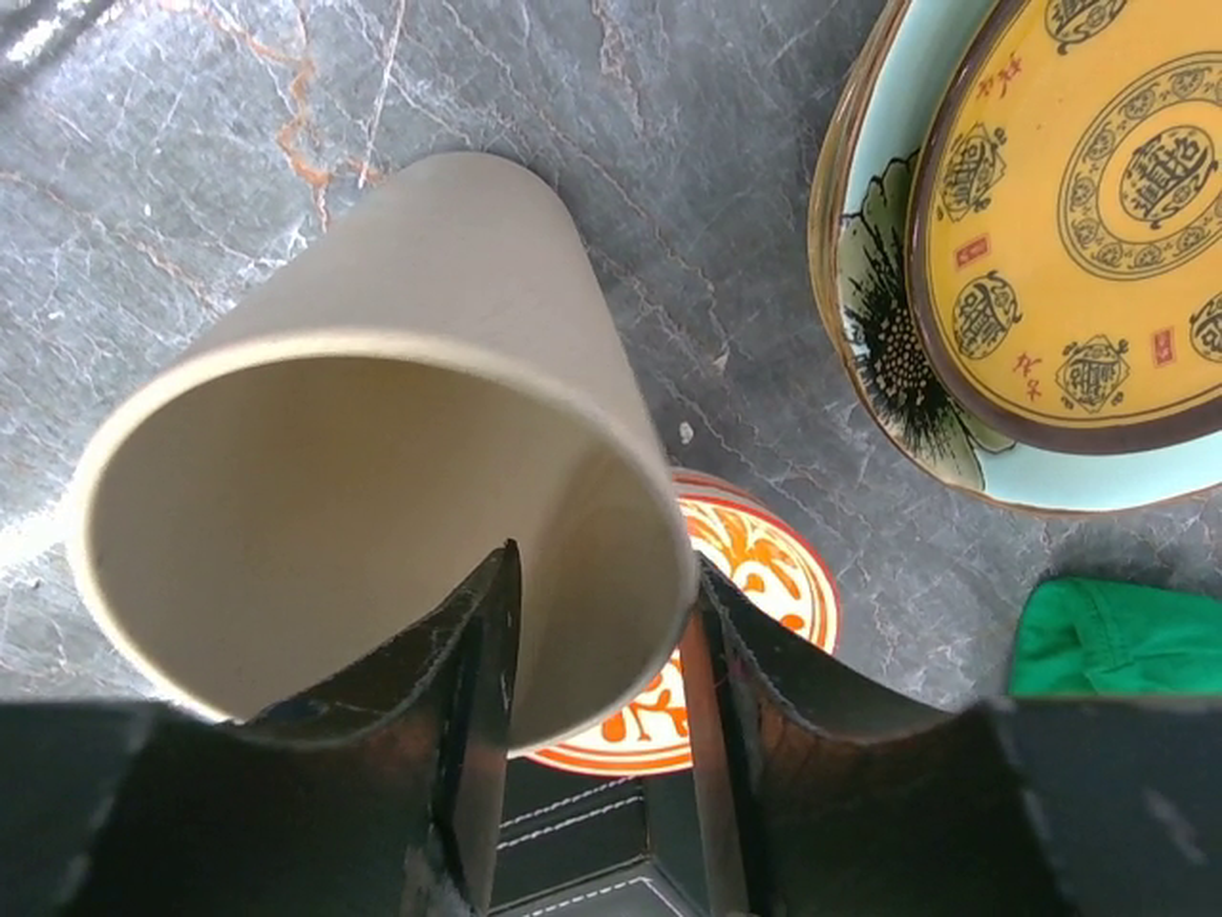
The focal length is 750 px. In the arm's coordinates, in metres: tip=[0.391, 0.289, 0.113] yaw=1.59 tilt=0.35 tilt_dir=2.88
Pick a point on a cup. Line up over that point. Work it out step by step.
Cup: pixel (218, 501)
Spot straight below the gripper: (598, 564)
Error right in the image ≈ -0.064 m
Error up in the image ≈ 0.026 m
Image right, in the arm's axes = (cos(yaw), sin(yaw)) = (cos(1.59), sin(1.59)) = (-0.019, 1.000)
Image up, in the arm's axes = (-sin(yaw), cos(yaw)) = (-1.000, -0.019)
Move = error right × image right + error up × image up = -0.064 × (-0.019, 1.000) + 0.026 × (-1.000, -0.019) = (-0.025, -0.064) m
Target = tip + move = (0.391, 0.289) + (-0.025, -0.064) = (0.366, 0.225) m
Length of the move = √((-0.025)² + (-0.064)²) = 0.069 m
Lined up to begin with (within 0.02 m)? 0.069 ≥ 0.02, so no
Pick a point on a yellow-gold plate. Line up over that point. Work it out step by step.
Yellow-gold plate: pixel (1066, 228)
Spot straight below the gripper: (598, 564)
Error right in the image ≈ 0.131 m
Error up in the image ≈ 0.046 m
Image right, in the arm's axes = (cos(yaw), sin(yaw)) = (cos(1.59), sin(1.59)) = (-0.019, 1.000)
Image up, in the arm's axes = (-sin(yaw), cos(yaw)) = (-1.000, -0.019)
Move = error right × image right + error up × image up = 0.131 × (-0.019, 1.000) + 0.046 × (-1.000, -0.019) = (-0.048, 0.130) m
Target = tip + move = (0.391, 0.289) + (-0.048, 0.130) = (0.343, 0.419) m
Length of the move = √((-0.048)² + 0.130²) = 0.139 m
Lined up to begin with (within 0.02 m)? 0.139 ≥ 0.02, so no
